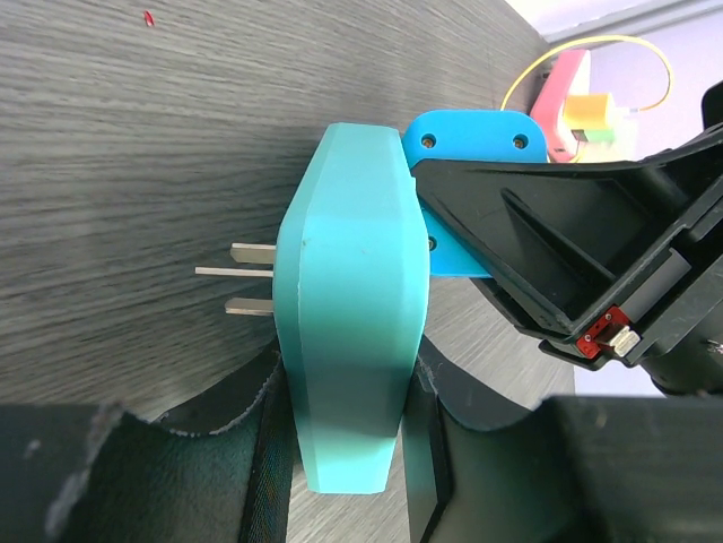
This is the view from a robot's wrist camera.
From where this photo was taken, how far away is pixel (x=48, y=199)? No need to be exact.
The camera is 0.11 meters from pixel (x=48, y=199).
Which is at less depth: pixel (x=5, y=316) or pixel (x=109, y=134)?
Pixel (x=5, y=316) is closer.
Depth reading at pixel (x=556, y=35)? No need to be exact.
The camera is 0.59 meters from pixel (x=556, y=35).
What's the depth to pixel (x=286, y=343)? No need to be exact.
Estimated at 0.10 meters.
Distance from camera to pixel (x=139, y=148) minus distance to pixel (x=5, y=259): what is it? No need to be exact.
Close to 0.03 meters.
how far is it pixel (x=5, y=259) to pixel (x=48, y=199)
No need to be exact.
I get 0.02 meters.
Tell me how far it is between pixel (x=556, y=35) and pixel (x=5, y=316). No need to be exact.
Close to 0.67 meters.
